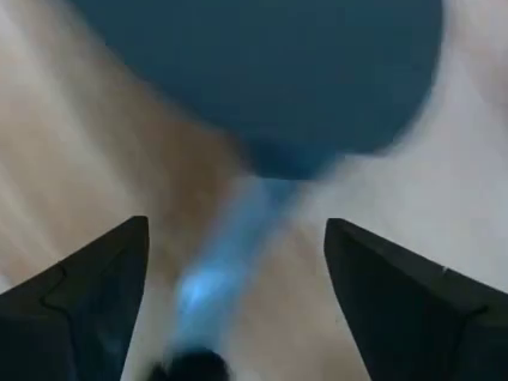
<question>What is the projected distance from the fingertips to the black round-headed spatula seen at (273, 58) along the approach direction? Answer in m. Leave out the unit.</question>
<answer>0.017</answer>
